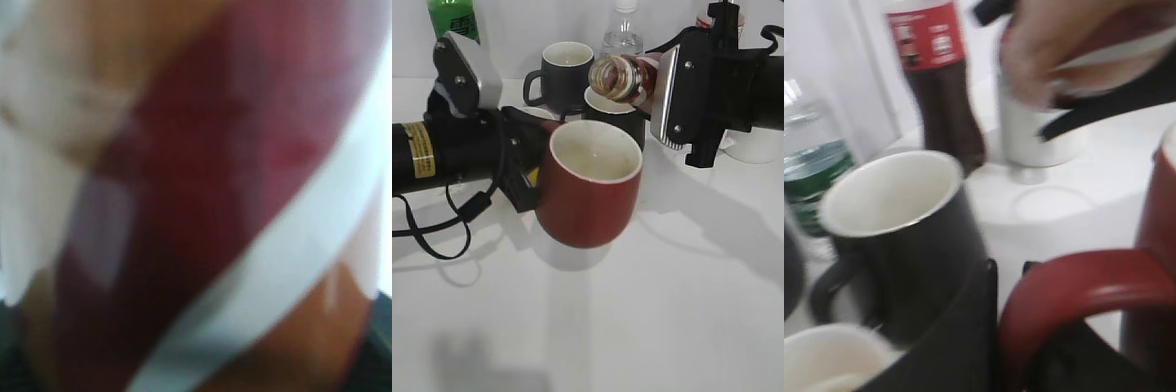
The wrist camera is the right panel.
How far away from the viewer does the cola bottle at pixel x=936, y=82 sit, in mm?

Its depth is about 328 mm.

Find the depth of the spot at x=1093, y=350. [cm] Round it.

About 7 cm.

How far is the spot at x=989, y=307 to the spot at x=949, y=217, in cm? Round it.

approx 13 cm

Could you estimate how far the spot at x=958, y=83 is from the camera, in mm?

Roughly 339 mm from the viewpoint.

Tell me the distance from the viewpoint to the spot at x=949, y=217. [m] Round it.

The depth is 0.22 m.

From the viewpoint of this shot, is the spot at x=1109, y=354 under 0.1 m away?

yes

